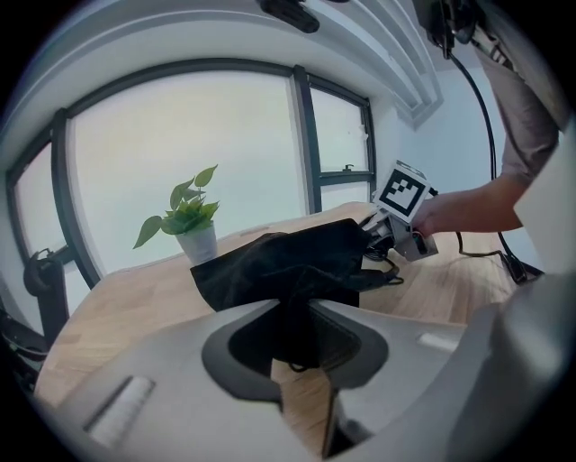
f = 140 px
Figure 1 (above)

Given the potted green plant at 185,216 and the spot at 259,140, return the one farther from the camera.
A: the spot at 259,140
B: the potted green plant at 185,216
A
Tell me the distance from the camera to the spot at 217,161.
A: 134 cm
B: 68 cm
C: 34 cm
B
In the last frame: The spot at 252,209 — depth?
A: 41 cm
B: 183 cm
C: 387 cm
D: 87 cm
D
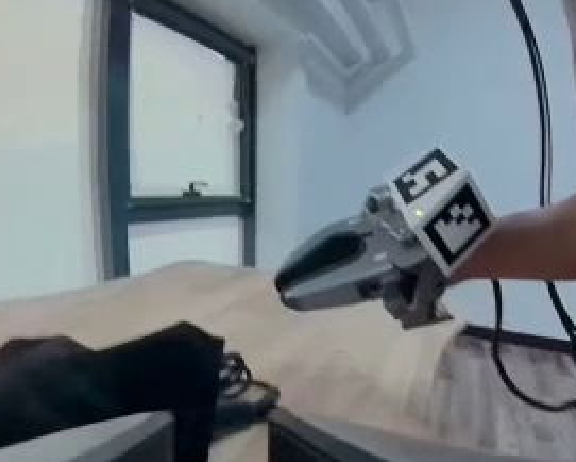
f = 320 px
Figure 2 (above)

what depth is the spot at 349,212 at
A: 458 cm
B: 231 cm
B
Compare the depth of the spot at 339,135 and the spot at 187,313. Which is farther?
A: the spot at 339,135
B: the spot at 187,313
A
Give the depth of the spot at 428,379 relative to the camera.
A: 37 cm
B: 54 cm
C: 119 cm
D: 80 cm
A
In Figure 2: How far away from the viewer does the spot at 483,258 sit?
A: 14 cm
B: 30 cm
B
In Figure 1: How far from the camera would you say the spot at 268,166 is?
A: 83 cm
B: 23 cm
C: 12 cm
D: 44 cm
A
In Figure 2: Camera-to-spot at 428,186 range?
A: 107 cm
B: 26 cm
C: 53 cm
B
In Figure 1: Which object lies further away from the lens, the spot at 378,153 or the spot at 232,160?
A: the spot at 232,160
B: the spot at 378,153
B
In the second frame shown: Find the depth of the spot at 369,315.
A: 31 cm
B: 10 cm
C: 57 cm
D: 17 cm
C
